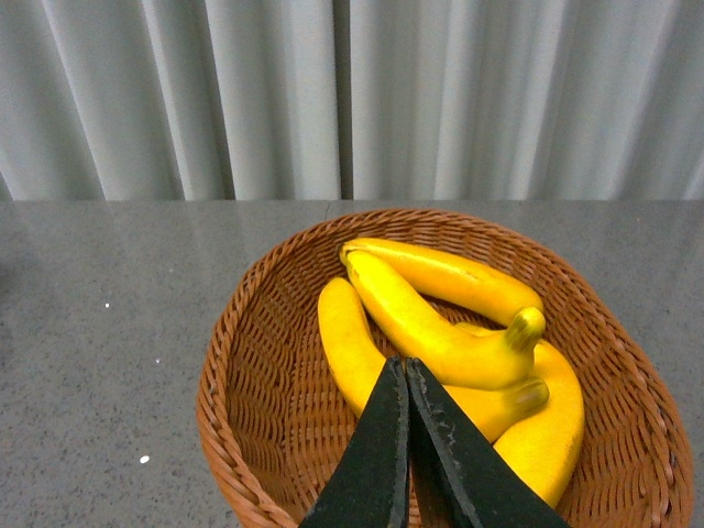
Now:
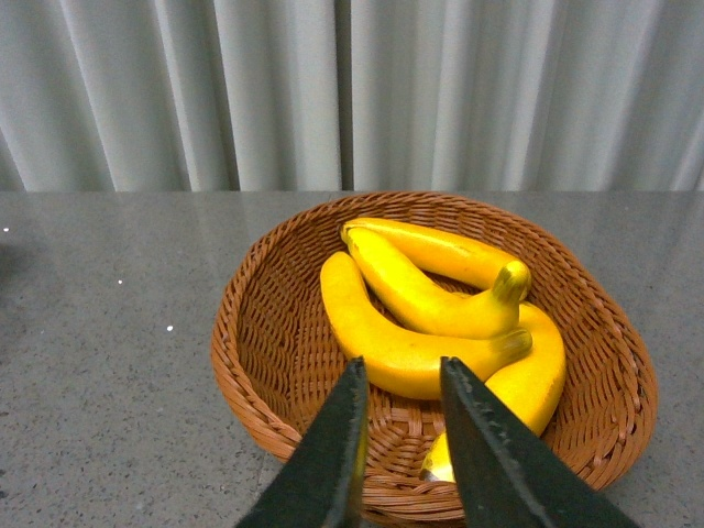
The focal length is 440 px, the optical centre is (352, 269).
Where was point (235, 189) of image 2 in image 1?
[231, 198]
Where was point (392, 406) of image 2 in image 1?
hidden
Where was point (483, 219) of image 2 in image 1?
[491, 240]
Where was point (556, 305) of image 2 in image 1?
[570, 341]
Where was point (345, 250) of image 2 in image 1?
[345, 274]
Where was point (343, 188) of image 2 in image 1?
[343, 197]
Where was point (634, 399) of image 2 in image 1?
[665, 469]
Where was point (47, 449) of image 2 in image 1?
[20, 508]
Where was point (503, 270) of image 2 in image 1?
[518, 316]
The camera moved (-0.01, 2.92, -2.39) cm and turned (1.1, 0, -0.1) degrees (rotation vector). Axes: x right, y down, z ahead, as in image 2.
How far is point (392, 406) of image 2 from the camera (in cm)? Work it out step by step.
Same point in image 1: hidden, so can't triangulate
Estimated depth ≈ 28.6 cm
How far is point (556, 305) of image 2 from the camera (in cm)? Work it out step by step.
Same point in image 1: (570, 341)
Lens distortion: small
With the camera's turn undone = (570, 341) rotated by (-1.1, 0, 0.1) degrees = (571, 350)
Parallax in y = 350 - 305 = 45 px
Pixels from centre = 350 - 269 = 81 px
Depth = (focal length * move down - pixels from centre * move ahead) / parallax = (440 * 2.92 - 81 * (-2.39)) / 45 = (1284.8 - (-193.59)) / 45 = 1478.39 / 45 = 32.9 cm
